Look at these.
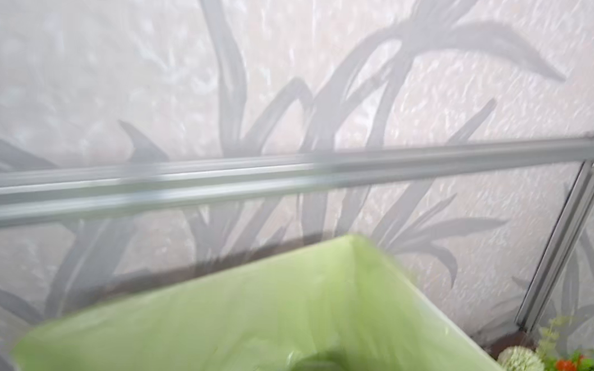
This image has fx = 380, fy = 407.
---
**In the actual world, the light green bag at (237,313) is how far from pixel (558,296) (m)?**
0.668 metres

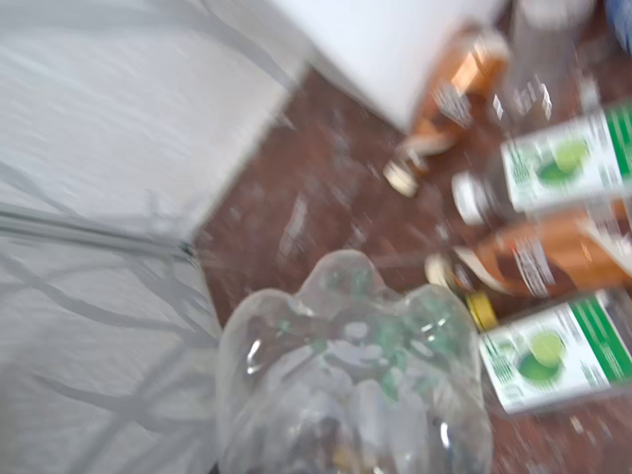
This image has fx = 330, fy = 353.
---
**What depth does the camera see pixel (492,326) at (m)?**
0.277 metres

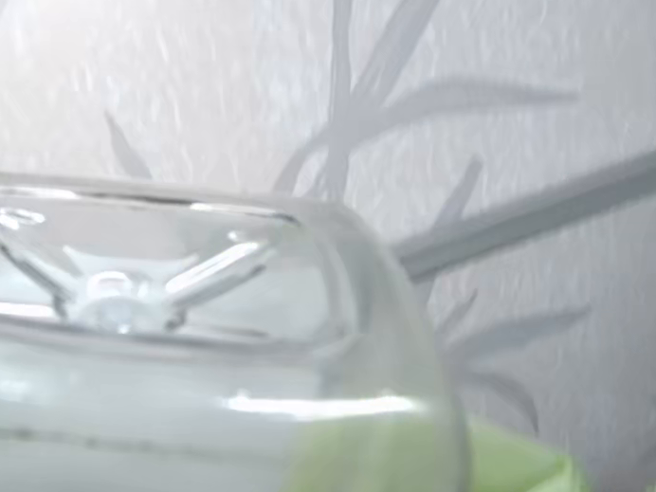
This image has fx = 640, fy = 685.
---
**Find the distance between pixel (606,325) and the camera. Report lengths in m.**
0.889 metres

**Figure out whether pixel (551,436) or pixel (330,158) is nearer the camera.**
Pixel (330,158)

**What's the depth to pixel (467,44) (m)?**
0.731 metres

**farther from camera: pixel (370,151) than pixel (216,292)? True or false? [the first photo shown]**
True

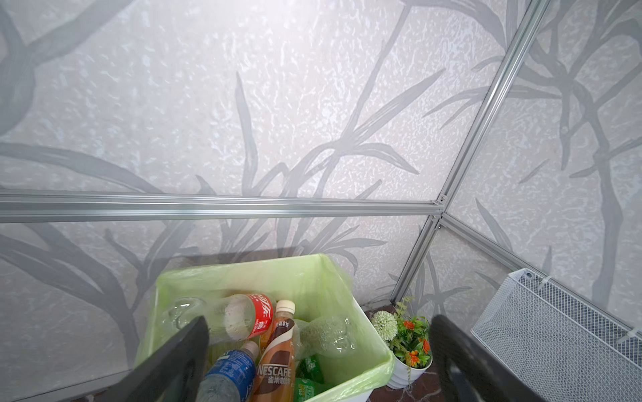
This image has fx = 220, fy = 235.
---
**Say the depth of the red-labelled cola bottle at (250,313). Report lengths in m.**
0.352 metres

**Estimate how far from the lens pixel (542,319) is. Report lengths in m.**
0.489 metres

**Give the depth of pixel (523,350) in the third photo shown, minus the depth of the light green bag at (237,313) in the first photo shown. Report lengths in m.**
0.471 metres

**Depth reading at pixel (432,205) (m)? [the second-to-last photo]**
0.743 metres

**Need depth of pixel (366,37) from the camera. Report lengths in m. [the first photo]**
0.376 metres

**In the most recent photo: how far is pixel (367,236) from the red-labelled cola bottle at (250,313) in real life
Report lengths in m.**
0.409 metres

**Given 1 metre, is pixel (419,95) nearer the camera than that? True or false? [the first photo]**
True

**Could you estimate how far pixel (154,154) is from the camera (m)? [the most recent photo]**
0.349 metres

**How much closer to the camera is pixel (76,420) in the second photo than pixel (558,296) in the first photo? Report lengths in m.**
0.230 metres

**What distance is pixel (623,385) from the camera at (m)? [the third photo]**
0.918 metres

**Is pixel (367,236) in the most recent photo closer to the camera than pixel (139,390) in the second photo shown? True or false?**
False

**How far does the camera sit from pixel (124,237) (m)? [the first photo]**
0.385 metres

